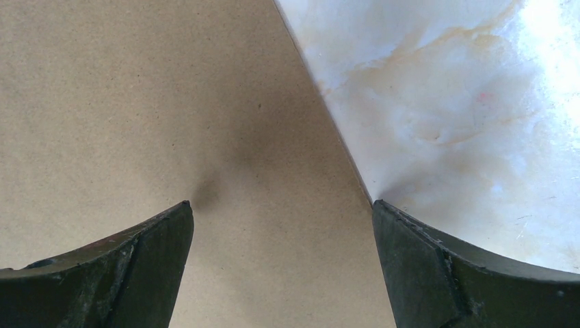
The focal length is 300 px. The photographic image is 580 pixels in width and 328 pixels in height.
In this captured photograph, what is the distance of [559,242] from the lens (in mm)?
119

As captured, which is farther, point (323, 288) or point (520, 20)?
point (323, 288)

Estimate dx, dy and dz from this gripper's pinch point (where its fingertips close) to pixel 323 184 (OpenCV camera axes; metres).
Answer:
(0.021, -0.011, 0.002)

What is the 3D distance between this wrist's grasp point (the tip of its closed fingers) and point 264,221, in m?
0.02

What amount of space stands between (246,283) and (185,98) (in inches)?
4.44

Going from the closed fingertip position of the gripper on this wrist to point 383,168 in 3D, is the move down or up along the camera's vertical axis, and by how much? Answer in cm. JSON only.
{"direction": "up", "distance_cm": 1.9}

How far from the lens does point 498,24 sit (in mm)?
98

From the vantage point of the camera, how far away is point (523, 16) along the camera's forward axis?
0.09 metres

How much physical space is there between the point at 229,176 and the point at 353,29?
0.09m

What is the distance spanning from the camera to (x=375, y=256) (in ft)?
0.52

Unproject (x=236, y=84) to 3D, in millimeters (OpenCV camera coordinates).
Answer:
(-26, -39, 142)

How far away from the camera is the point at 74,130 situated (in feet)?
0.54

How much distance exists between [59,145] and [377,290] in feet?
0.66

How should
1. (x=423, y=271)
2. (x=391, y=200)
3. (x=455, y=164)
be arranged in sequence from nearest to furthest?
(x=423, y=271) → (x=455, y=164) → (x=391, y=200)

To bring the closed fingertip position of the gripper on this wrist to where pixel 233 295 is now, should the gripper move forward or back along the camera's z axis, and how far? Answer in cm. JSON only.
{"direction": "forward", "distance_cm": 3.5}

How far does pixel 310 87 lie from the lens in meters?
0.14

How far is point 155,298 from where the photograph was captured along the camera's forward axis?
0.344ft

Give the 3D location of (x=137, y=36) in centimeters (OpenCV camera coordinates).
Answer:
(-7.5, -6.4, 14.4)

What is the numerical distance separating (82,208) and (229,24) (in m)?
0.14

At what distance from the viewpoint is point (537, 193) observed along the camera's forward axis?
11.5cm

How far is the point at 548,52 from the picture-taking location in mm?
95

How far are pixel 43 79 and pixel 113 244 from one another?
13.0 cm

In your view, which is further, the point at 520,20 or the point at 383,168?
the point at 383,168

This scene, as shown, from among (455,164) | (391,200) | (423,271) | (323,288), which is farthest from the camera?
(323,288)

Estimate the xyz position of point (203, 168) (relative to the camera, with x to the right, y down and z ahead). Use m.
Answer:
(-0.047, 0.001, 0.159)

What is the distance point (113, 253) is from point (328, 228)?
0.342ft

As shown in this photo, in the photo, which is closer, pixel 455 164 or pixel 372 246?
pixel 455 164
